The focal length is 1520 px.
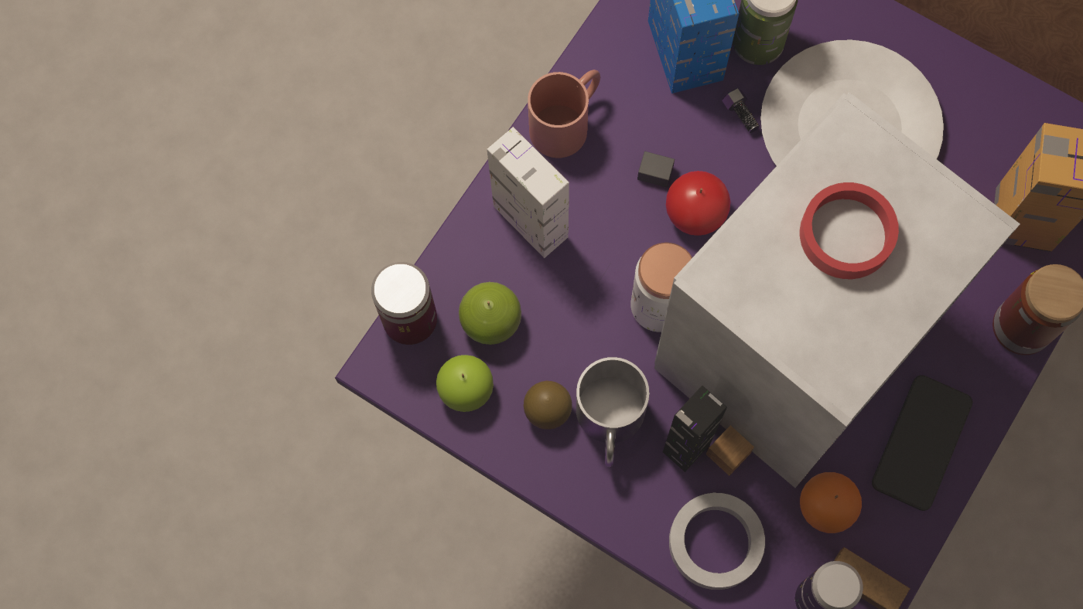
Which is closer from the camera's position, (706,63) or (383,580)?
(706,63)

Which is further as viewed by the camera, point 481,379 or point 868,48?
point 868,48

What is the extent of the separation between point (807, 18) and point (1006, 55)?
0.827 ft

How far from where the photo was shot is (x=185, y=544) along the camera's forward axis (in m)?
2.59

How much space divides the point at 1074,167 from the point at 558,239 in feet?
1.94

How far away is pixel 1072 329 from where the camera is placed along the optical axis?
2687 millimetres

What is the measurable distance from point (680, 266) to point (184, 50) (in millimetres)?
1506

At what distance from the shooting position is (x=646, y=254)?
5.566 feet

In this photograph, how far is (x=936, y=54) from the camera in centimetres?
192.1

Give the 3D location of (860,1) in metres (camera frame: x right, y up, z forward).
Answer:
(0.409, 0.388, 1.944)

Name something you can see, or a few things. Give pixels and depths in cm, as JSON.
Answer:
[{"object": "block", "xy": [655, 169], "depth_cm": 185.2}]

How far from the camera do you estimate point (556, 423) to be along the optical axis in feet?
5.73

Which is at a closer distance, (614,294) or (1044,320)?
(1044,320)

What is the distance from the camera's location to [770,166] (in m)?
1.88

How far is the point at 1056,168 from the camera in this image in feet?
5.45

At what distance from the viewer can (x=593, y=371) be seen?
1.75 m

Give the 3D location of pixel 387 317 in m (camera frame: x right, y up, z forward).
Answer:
(-0.174, -0.014, 1.713)

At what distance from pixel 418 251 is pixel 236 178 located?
367mm
